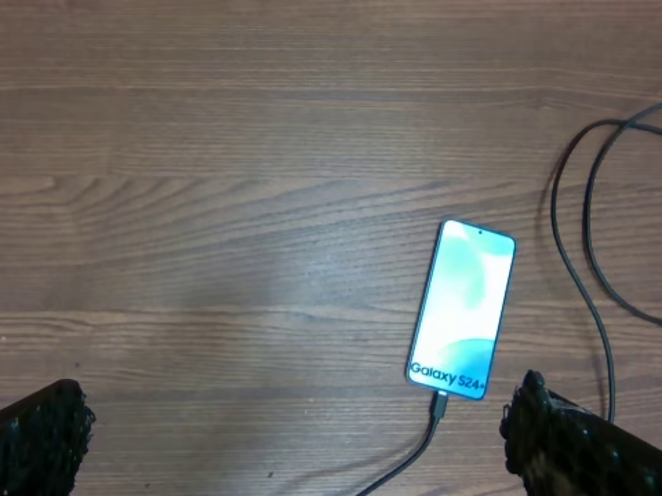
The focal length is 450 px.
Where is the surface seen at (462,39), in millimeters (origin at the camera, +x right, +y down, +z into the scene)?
(138, -219, 476)

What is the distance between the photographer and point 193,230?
16.04 inches

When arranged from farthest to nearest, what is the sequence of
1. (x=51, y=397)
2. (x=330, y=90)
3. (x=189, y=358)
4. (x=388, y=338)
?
(x=330, y=90), (x=388, y=338), (x=189, y=358), (x=51, y=397)

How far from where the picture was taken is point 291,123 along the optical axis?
43.7 centimetres

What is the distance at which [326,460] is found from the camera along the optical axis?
15.54 inches

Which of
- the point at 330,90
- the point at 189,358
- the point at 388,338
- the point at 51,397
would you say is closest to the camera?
the point at 51,397

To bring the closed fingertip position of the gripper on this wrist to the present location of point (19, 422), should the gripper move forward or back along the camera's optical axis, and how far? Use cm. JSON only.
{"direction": "back", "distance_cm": 2.3}

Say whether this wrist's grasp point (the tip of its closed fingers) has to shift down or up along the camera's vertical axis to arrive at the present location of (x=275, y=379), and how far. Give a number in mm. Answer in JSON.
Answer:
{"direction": "down", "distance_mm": 84}

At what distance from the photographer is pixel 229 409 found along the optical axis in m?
0.39

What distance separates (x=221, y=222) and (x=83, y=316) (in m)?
0.15

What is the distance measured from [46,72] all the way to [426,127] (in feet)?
1.23

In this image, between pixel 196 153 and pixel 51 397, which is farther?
pixel 196 153

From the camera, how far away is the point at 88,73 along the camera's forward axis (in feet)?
1.37

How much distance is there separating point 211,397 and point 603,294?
389mm

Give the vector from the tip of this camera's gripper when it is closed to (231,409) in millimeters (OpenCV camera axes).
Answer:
(-82, 109, 294)

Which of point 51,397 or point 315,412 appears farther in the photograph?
point 315,412

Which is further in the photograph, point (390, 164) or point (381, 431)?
point (390, 164)

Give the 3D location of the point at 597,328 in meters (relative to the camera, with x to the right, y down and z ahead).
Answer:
(0.259, 0.079, 0.447)

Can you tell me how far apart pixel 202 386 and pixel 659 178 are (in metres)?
0.51

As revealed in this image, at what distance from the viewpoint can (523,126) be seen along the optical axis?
0.47 metres

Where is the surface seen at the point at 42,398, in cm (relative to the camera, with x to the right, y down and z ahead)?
(-5.3, 2.8, 7.9)

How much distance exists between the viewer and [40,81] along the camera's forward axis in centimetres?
40.9

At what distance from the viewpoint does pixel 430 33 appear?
1.550 ft

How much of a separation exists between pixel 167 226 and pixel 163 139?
0.08 m

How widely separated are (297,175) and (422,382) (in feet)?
0.73

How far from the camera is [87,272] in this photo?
1.275 feet

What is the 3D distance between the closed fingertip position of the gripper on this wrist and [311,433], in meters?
0.33
